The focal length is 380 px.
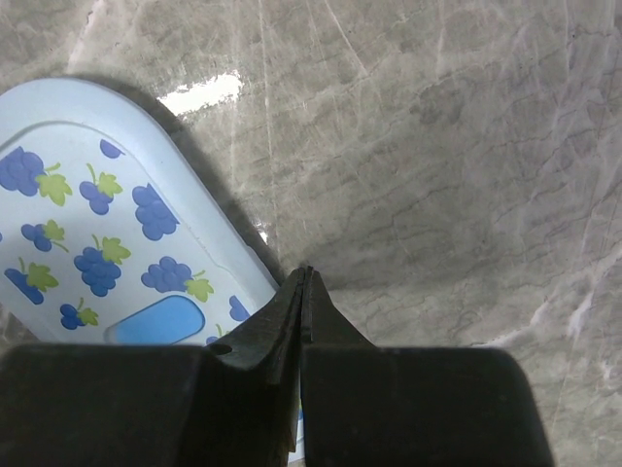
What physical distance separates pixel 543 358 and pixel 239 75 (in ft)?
0.54

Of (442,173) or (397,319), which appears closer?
(442,173)

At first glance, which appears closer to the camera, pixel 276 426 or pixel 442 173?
pixel 276 426

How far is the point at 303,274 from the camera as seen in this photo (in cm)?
13.7

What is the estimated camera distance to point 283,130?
12.8 cm

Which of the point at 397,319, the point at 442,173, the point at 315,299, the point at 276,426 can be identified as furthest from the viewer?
the point at 397,319

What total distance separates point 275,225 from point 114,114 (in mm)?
64

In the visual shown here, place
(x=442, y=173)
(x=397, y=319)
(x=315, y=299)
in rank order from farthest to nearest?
1. (x=397, y=319)
2. (x=442, y=173)
3. (x=315, y=299)

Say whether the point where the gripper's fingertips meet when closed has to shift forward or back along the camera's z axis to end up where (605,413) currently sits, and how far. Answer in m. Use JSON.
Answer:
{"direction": "forward", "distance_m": 0.023}

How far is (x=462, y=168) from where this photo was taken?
130mm

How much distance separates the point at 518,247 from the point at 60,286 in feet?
0.58

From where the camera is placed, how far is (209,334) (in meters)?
0.15

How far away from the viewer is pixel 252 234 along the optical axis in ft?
0.47

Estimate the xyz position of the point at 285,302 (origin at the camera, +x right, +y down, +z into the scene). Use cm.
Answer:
(-0.9, 2.0, 10.6)

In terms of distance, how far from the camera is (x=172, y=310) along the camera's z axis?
0.492 ft

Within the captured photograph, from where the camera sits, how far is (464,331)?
0.16 metres

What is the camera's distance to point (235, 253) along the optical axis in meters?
0.14

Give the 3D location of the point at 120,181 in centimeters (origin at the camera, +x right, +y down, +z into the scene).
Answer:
(-6.7, -1.7, 12.9)

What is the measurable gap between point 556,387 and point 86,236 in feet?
0.67

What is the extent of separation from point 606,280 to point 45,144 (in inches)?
8.17

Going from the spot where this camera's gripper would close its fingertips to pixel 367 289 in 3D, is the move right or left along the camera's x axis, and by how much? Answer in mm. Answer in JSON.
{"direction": "right", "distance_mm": 25}

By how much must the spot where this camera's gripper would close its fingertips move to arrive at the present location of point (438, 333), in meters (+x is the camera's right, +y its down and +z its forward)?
(0.056, 0.024, 0.010)

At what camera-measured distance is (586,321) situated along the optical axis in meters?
0.15

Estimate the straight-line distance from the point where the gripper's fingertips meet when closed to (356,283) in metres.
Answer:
0.02

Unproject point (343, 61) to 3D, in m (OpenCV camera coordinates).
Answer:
(0.008, -0.053, 0.118)

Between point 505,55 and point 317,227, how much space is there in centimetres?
8.2

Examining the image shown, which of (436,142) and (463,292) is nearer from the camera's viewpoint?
(436,142)
